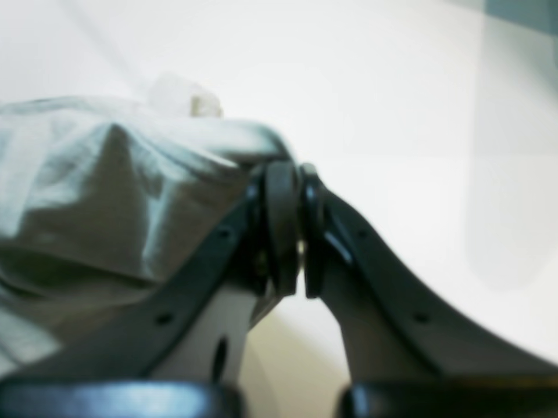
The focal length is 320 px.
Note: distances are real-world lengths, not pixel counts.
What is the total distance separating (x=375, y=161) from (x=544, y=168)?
0.632 feet

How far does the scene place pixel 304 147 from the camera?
31.9 cm

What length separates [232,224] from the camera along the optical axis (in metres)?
0.089

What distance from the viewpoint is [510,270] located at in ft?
0.916

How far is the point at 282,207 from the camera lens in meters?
0.096

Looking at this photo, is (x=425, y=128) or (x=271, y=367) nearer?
(x=271, y=367)

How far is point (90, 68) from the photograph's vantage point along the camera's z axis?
353 millimetres

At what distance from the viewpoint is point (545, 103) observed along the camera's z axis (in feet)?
1.221

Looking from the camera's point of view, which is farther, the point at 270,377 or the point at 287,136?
the point at 287,136

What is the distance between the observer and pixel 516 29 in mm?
424

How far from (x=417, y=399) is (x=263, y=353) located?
0.220m

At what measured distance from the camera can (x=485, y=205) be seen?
0.306 meters

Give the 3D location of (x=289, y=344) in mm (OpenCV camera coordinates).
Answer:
(8, 102, 240)

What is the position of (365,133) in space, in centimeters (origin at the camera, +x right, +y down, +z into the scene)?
(9.1, -7.9, 33.0)

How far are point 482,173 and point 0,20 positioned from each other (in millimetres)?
550

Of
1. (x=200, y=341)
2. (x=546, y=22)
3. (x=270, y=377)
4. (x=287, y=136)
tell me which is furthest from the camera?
(x=546, y=22)

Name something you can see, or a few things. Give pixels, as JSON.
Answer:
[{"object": "cloth", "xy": [73, 197]}]

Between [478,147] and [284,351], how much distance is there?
290 millimetres
